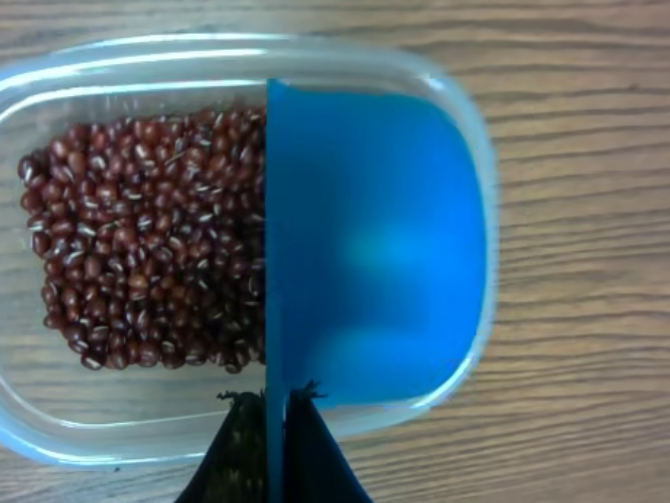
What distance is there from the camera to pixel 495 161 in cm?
22.3

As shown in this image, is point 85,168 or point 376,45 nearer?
point 85,168

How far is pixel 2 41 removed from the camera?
0.163m

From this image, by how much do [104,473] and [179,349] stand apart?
3.50 inches

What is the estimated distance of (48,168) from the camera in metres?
0.146

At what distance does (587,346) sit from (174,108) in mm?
231

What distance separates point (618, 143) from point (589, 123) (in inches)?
0.75

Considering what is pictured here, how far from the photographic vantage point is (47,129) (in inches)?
6.75

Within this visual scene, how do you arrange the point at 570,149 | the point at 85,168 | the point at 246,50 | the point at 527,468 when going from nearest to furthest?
the point at 85,168, the point at 246,50, the point at 570,149, the point at 527,468

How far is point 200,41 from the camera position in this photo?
0.181m

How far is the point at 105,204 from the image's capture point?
0.150 meters

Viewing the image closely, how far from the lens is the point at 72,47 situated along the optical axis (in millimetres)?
169

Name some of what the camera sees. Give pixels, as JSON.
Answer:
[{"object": "scoop", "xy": [377, 234]}]

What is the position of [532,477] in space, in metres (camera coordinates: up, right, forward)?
(-0.120, 0.104, 0.263)

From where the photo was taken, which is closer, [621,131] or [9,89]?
[9,89]

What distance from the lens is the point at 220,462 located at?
0.064 meters

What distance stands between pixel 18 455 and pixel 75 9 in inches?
7.34

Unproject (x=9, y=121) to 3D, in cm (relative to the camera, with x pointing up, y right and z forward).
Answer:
(5.0, -12.5, 16.8)
